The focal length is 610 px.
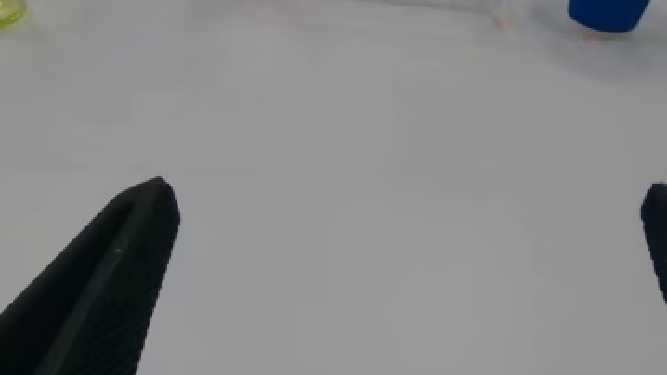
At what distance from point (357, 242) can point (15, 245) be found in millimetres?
166

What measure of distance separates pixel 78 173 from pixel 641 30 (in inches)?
17.83

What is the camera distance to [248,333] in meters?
0.263

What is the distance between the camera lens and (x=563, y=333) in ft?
0.883

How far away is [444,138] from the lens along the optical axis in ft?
1.247

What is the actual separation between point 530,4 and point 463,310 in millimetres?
355

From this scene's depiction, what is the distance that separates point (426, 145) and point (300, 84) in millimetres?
103

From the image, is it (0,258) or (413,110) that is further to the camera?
(413,110)

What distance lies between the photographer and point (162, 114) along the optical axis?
1.263 ft

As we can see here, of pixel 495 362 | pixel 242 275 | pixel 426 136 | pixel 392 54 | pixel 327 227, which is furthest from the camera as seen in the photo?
pixel 392 54

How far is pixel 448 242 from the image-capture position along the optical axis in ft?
1.022

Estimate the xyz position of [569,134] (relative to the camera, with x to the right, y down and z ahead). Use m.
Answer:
(0.155, -0.034, 0.390)

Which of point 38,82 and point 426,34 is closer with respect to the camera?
point 38,82

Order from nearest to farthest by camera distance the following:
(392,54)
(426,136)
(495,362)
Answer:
(495,362)
(426,136)
(392,54)

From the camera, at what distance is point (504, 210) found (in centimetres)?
33.1

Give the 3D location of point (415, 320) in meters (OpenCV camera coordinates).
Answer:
(0.038, 0.061, 0.273)

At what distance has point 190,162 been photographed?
35.1cm

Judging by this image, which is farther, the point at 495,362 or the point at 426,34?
the point at 426,34

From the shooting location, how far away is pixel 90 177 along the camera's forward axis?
337 mm

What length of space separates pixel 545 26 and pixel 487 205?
241mm

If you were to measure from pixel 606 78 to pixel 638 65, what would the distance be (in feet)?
0.129

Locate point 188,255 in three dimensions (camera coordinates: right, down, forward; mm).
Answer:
(-70, 33, 297)

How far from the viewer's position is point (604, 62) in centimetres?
46.3
